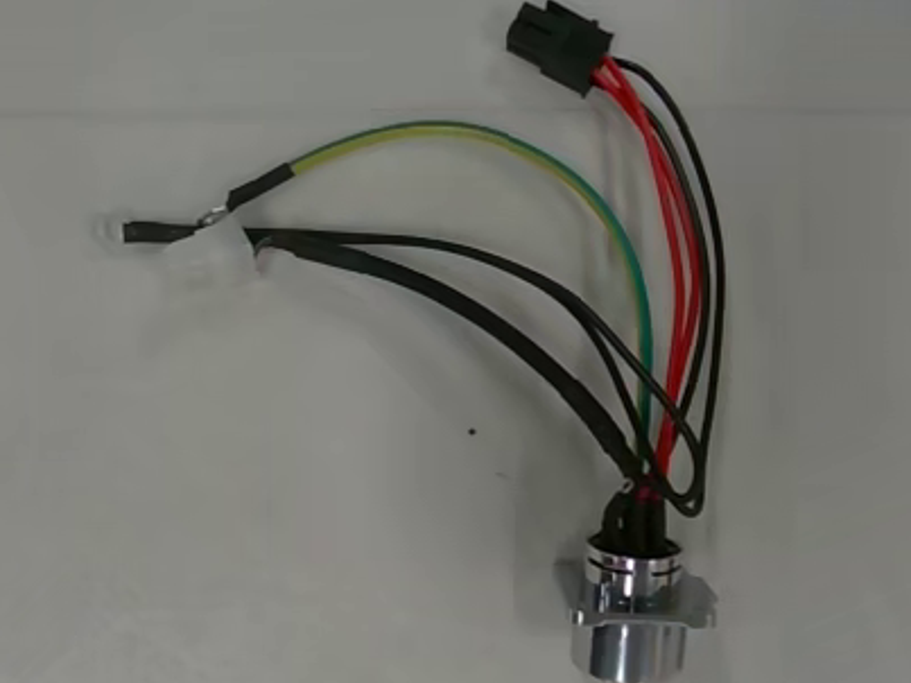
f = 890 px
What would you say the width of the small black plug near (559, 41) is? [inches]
0.6 in.

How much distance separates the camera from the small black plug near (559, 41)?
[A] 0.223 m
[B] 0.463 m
[A] 0.223 m

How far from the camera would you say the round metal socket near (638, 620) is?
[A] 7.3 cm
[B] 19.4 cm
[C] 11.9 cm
[B] 19.4 cm

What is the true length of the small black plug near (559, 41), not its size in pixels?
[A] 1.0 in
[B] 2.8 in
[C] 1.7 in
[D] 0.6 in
[A] 1.0 in

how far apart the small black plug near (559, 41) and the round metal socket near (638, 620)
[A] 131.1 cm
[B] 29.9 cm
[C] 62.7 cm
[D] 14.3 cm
[D] 14.3 cm

